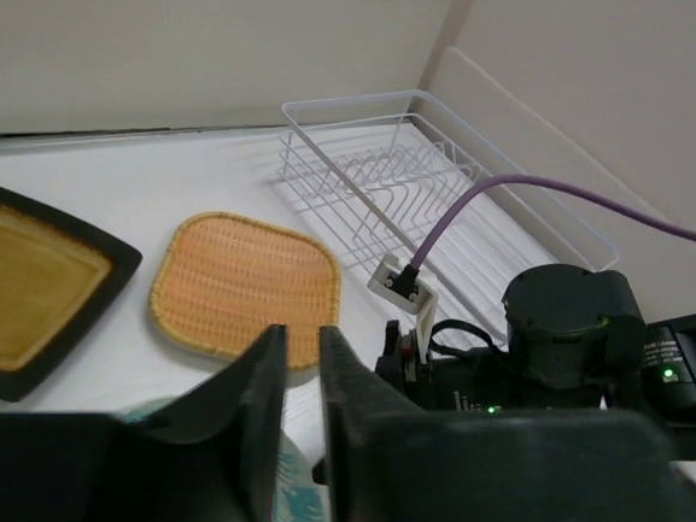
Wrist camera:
### If the black-rimmed plate at (24, 275) gets towed away from the middle of the image, which side goes first, right or left?
left

### If only the left half of the picture were kept, would the black-rimmed plate at (24, 275) be cropped out?
no

